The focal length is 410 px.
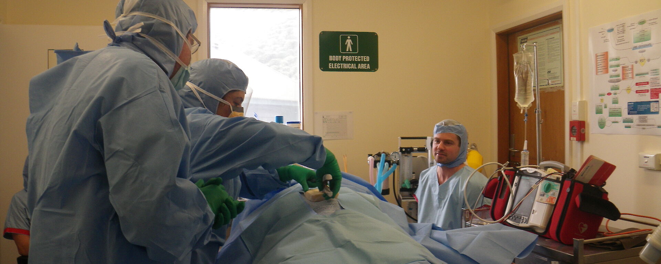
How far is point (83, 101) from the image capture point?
2.70 ft

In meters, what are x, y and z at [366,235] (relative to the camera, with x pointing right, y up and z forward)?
(0.09, -0.26, 1.01)

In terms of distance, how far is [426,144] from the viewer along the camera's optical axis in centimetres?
304

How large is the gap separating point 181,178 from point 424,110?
10.4ft

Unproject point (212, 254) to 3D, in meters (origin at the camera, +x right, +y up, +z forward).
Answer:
(-0.36, -0.38, 1.25)

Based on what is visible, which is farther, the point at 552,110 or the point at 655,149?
the point at 552,110

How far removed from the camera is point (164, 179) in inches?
32.0

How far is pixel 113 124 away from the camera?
31.9 inches

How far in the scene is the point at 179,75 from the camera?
45.4 inches

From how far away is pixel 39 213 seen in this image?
83cm

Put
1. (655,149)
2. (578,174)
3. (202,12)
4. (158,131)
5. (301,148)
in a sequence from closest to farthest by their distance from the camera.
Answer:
(158,131)
(301,148)
(578,174)
(655,149)
(202,12)

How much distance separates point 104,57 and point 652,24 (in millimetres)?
2717

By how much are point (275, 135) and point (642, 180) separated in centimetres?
234

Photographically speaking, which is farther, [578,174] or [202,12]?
[202,12]

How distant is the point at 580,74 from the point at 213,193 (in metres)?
2.65

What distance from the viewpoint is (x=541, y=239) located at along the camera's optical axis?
160 cm

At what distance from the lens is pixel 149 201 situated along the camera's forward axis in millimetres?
799

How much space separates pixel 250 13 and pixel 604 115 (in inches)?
113

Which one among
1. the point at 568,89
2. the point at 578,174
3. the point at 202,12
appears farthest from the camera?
the point at 202,12

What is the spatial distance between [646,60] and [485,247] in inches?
77.4

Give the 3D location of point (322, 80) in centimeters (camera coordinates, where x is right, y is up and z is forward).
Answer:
(-8, 46, 364)

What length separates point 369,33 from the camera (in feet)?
12.1
